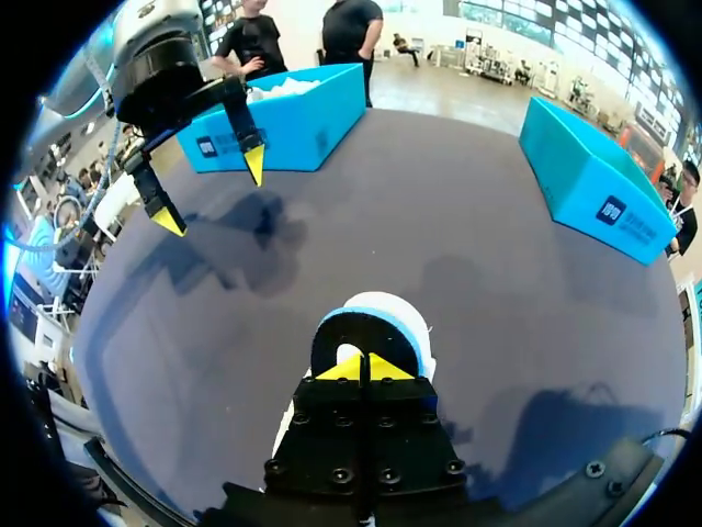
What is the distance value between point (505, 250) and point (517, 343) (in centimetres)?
11.9

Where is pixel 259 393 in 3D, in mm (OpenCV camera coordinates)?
(-106, 122, 187)

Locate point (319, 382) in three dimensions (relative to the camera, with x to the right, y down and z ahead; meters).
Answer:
(-0.019, 0.045, 0.084)

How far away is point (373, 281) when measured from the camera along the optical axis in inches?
9.72

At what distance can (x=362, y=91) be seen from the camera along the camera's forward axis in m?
0.43

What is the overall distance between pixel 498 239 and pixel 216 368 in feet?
1.24

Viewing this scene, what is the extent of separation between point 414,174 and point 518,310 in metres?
0.25

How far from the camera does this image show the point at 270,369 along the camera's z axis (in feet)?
0.66

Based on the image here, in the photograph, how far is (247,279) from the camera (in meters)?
0.26

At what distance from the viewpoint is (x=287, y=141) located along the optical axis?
0.31 meters

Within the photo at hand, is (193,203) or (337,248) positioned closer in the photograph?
(337,248)

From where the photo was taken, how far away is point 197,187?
38.9cm

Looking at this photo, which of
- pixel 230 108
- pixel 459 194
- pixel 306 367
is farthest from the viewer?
pixel 459 194

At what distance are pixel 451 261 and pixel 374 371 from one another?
19.7 cm

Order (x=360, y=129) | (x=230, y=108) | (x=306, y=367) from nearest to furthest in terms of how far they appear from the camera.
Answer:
1. (x=230, y=108)
2. (x=306, y=367)
3. (x=360, y=129)

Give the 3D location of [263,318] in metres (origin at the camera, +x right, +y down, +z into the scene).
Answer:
(-0.111, 0.053, 0.229)

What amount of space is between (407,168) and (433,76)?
4442 mm

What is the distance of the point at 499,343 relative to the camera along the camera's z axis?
0.658ft

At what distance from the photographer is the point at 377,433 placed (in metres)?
0.06

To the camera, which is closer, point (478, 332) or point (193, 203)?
point (478, 332)

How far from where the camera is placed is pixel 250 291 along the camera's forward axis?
9.77 inches

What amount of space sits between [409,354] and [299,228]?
0.792 feet
